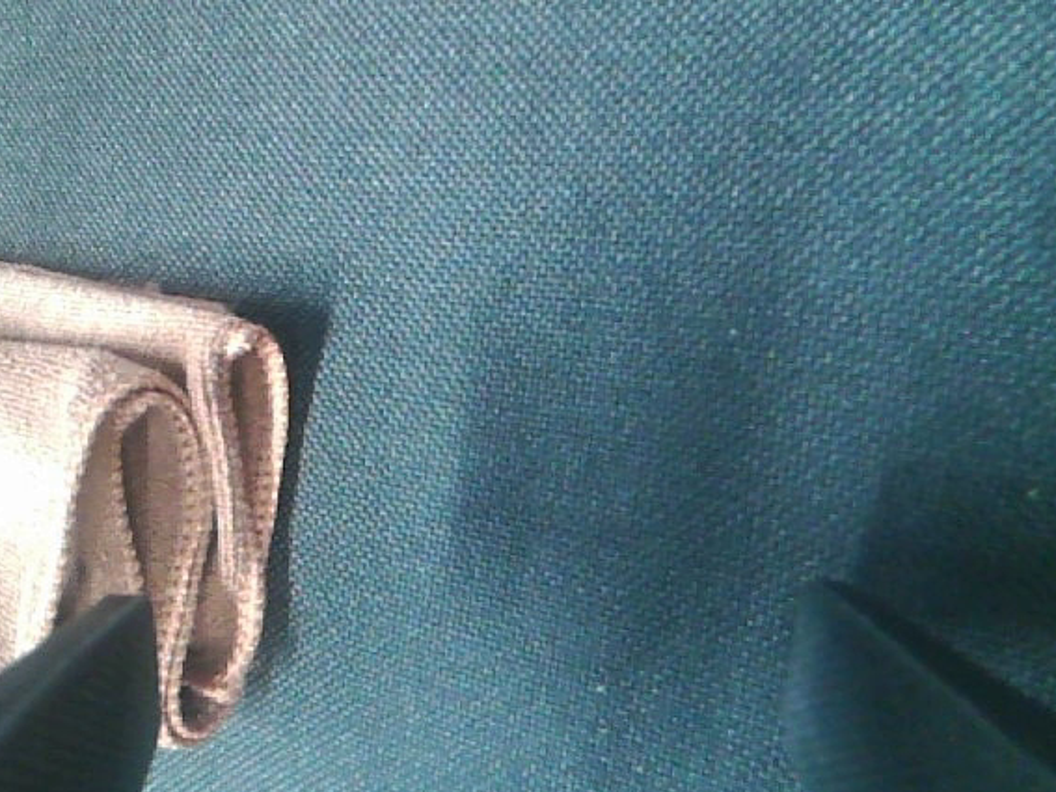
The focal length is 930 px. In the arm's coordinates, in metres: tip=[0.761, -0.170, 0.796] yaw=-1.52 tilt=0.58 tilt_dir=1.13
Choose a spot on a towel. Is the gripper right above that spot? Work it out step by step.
Towel: at (79, 436)
Where the gripper would land: (568, 591)
Gap right in the picture: about -0.070 m
Gap up in the picture: about 0.025 m
Picture right, in the arm's axes = (cos(yaw), sin(yaw)) = (cos(-1.52), sin(-1.52)) = (0.051, -0.999)
Picture up, in the arm's axes = (-sin(yaw), cos(yaw)) = (0.999, 0.051)
Move = gap right * picture right + gap up * picture up = -0.070 * (0.051, -0.999) + 0.025 * (0.999, 0.051) = (0.021, 0.071) m
New position = tip + move = (0.761, -0.170) + (0.021, 0.071) = (0.782, -0.099) m
Distance to move = sqrt(0.021^2 + 0.071^2) = 0.074 m
Lined up (within 0.02 m)? 0.074 >= 0.02, so no
